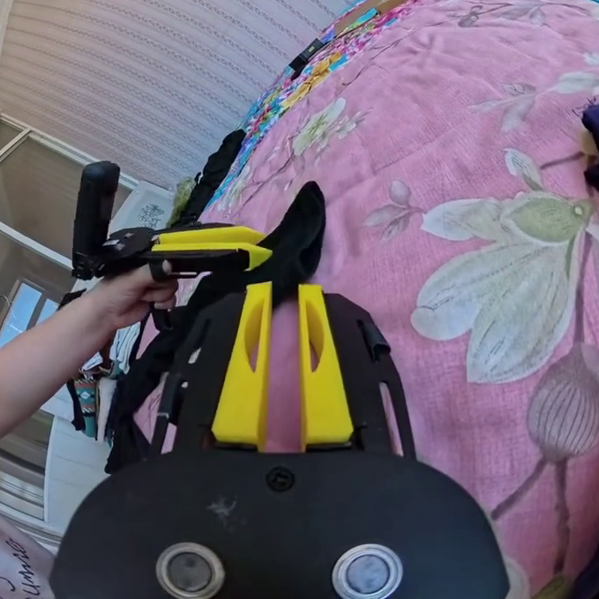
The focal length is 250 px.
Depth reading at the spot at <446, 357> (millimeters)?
98 millimeters.
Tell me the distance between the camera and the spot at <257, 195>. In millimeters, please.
396 millimeters.
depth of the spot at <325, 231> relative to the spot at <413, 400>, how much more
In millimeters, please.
108 millimeters.
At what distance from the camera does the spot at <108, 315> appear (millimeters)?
221 millimeters.
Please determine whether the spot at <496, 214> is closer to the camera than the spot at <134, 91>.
Yes.
